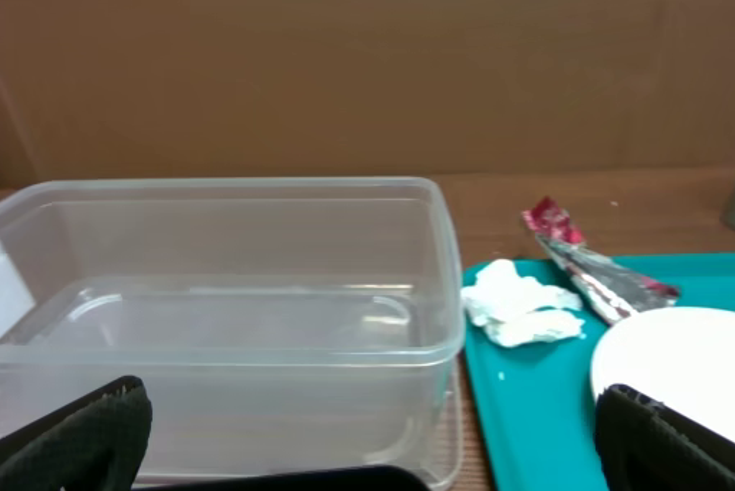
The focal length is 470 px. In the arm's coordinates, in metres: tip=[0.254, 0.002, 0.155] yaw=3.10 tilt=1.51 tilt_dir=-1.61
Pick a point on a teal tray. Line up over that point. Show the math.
Teal tray: pixel (532, 388)
Going straight down, the gripper lands: below the image
Offset right in the image ~ 0.101 m
Offset up in the image ~ 0.150 m
Image right, in the arm's axes = (cos(yaw), sin(yaw)) = (cos(3.10), sin(3.10)) = (-0.999, 0.042)
Image up, in the arm's axes = (-sin(yaw), cos(yaw)) = (-0.042, -0.999)
Move = offset right * image right + offset up * image up = 0.101 * (-0.999, 0.042) + 0.150 * (-0.042, -0.999) = (-0.107, -0.146) m
Goal = tip + move = (0.254, 0.002) + (-0.107, -0.146) = (0.147, -0.144) m
Length of the move = sqrt((-0.107)**2 + (-0.146)**2) = 0.181 m
Lined up to begin with (within 0.02 m)? 0.181 >= 0.02, so no
